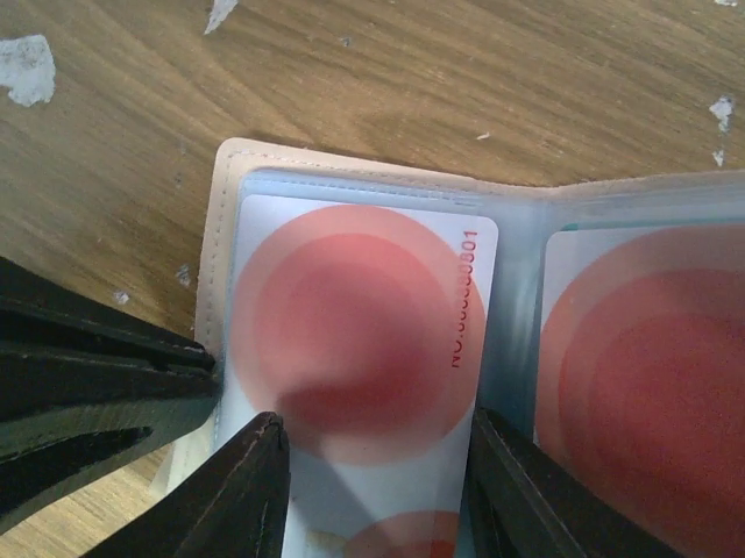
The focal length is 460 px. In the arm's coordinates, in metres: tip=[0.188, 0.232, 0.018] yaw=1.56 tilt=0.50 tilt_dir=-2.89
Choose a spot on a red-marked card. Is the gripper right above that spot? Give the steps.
Red-marked card: at (361, 301)
Spot straight below the gripper: (376, 437)
Error right in the picture: about -0.002 m
Error up in the picture: about 0.029 m
Picture right, in the arm's axes = (cos(yaw), sin(yaw)) = (cos(1.56), sin(1.56)) = (0.011, 1.000)
Picture up, in the arm's axes = (-sin(yaw), cos(yaw)) = (-1.000, 0.011)
Move = error right * picture right + error up * picture up = -0.002 * (0.011, 1.000) + 0.029 * (-1.000, 0.011) = (-0.029, -0.002) m
New position = tip + move = (0.188, 0.232) + (-0.029, -0.002) = (0.159, 0.230) m
Distance to move = sqrt((-0.029)^2 + (-0.002)^2) = 0.029 m
Lined up (within 0.02 m)? 0.029 >= 0.02, so no
